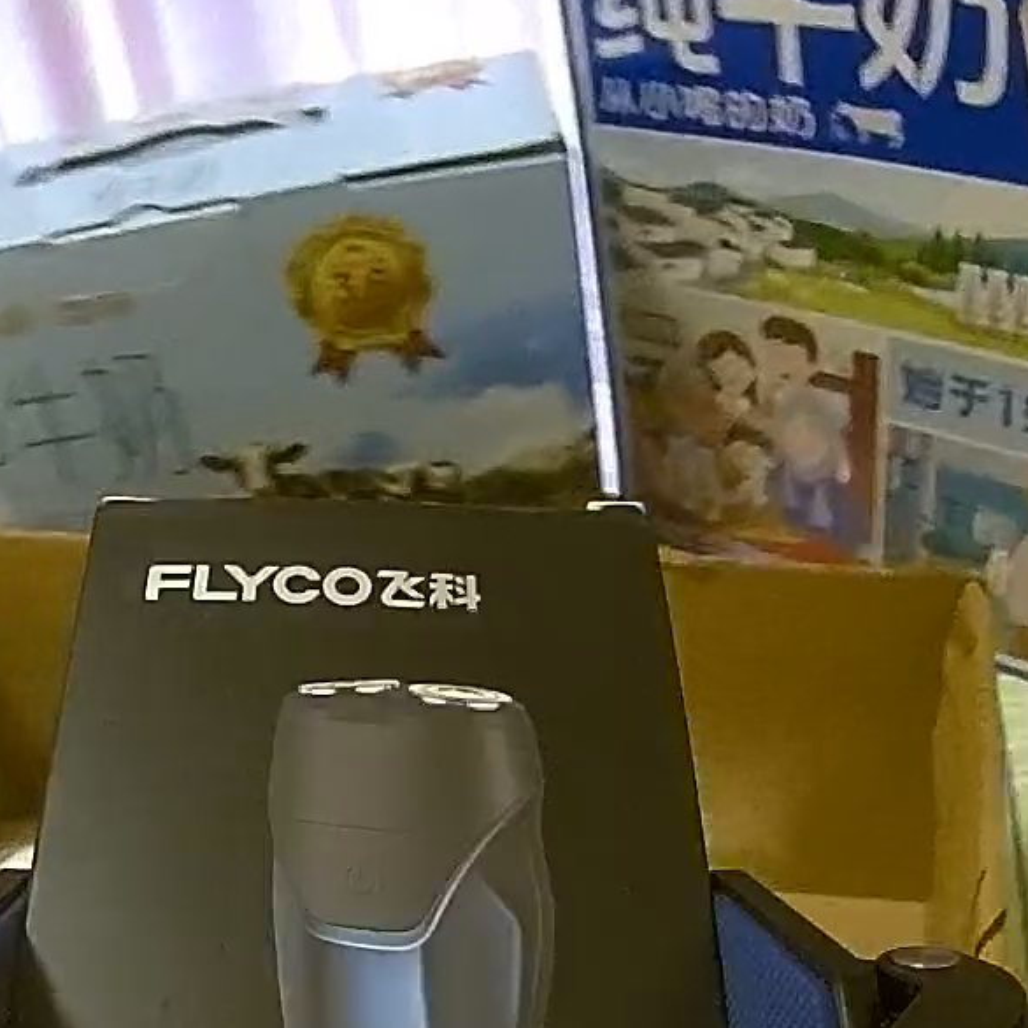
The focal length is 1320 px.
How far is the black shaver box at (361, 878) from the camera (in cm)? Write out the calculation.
True size ≈ 6.4 cm
Endpoints: (34, 878), (704, 878)
Size in pixels = 704 - 34 = 670 px
Depth = focal length * true size / size in pixels = 1320 * 6.4 / 670 = 12.6 cm
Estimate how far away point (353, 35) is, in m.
1.27
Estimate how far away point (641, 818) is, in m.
0.12
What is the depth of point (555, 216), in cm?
39.1
